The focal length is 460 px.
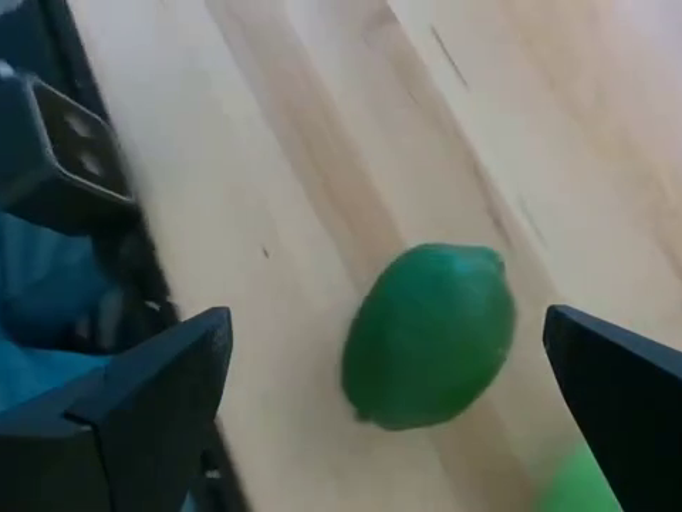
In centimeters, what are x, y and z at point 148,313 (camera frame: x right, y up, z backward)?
(-7.9, -2.4, -19.4)

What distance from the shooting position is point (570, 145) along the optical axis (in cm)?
18.3

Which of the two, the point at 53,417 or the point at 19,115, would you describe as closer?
the point at 53,417

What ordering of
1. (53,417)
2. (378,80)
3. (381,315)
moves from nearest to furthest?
(53,417), (381,315), (378,80)

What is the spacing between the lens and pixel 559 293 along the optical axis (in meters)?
0.17

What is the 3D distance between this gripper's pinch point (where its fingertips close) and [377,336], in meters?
0.03

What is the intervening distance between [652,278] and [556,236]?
0.04 meters

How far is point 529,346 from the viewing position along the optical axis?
0.17 m

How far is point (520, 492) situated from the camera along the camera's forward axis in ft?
0.52

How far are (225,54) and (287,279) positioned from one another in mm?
112

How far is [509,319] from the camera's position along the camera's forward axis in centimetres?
14.6

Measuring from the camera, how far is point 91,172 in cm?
17.7

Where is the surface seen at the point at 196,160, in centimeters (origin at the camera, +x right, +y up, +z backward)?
(-6.4, 4.2, -20.7)

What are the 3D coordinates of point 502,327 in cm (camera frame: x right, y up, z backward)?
(5.0, -2.2, -14.2)

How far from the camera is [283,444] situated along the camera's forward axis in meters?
0.17

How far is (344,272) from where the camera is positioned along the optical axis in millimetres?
185

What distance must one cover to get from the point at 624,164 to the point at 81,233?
0.724 ft

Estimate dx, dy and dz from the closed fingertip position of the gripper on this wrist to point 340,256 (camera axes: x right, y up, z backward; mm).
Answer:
(-15, 18, -78)

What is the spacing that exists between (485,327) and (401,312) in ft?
0.09

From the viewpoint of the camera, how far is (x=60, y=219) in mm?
176

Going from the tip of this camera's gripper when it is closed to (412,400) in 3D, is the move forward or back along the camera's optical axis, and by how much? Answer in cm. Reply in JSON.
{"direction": "forward", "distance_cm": 3.4}

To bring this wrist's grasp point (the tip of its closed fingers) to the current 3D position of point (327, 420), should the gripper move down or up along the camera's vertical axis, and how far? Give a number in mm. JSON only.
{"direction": "down", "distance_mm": 43}

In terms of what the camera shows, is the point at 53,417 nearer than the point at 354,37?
Yes

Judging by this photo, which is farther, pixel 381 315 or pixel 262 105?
pixel 262 105

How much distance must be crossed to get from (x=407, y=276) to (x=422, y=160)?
0.07 metres

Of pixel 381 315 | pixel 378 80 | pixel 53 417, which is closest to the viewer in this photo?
pixel 53 417

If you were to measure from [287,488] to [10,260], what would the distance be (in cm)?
15.9
